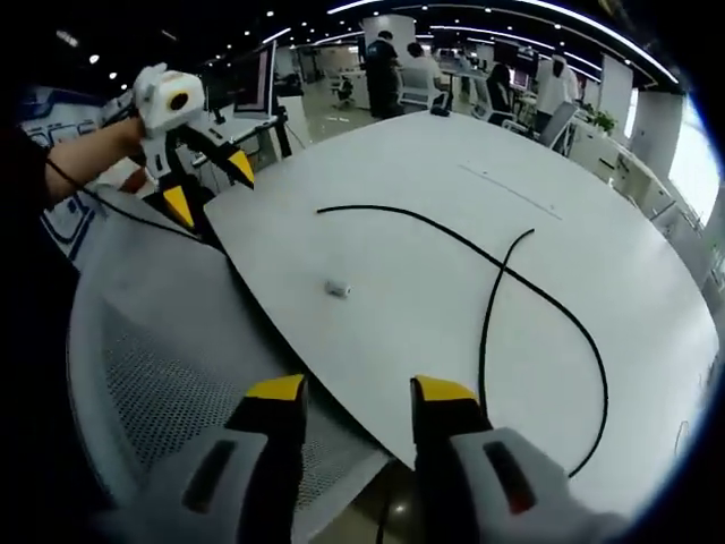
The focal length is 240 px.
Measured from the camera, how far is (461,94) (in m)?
2.62

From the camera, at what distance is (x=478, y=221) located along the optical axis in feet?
1.34

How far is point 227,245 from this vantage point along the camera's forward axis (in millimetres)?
424

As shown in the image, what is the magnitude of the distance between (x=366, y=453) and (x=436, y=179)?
21.11 inches

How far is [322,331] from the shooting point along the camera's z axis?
301 millimetres

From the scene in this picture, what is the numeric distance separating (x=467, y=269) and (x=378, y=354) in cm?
18.8

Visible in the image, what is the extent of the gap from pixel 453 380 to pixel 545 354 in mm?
144

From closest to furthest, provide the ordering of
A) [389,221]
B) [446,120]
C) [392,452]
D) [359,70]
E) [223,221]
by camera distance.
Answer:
[392,452]
[389,221]
[223,221]
[446,120]
[359,70]

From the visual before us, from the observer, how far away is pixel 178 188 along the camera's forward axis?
17.4cm

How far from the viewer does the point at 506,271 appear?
334mm

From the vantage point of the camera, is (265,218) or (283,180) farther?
(283,180)

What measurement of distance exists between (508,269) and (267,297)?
0.38 meters

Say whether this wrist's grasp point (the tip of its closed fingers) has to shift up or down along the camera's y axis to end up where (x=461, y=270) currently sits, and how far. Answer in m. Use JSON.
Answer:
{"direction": "up", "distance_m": 0.070}

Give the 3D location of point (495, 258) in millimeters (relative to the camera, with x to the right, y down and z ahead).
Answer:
(218, -28, 349)

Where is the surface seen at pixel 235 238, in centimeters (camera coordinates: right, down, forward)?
(-25.9, -7.6, 43.4)

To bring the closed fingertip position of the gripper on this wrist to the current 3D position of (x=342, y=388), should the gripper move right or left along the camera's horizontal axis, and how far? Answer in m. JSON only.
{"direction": "left", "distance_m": 0.027}

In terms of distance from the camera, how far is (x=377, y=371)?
0.865ft

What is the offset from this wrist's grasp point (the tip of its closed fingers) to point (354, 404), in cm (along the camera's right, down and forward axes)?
(-1.4, 8.1, 11.5)

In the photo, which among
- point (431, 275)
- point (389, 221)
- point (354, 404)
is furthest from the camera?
point (389, 221)

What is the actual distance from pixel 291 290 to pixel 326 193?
0.26 m

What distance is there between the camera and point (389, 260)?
36.5cm

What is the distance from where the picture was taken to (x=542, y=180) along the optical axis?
51.5 centimetres

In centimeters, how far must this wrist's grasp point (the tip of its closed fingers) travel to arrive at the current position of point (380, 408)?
13.9

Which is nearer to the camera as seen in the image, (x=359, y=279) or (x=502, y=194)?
(x=359, y=279)

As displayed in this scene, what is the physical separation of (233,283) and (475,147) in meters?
0.77

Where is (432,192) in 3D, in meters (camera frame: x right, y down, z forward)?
(0.148, -0.179, 0.474)

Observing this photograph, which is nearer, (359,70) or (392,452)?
(392,452)
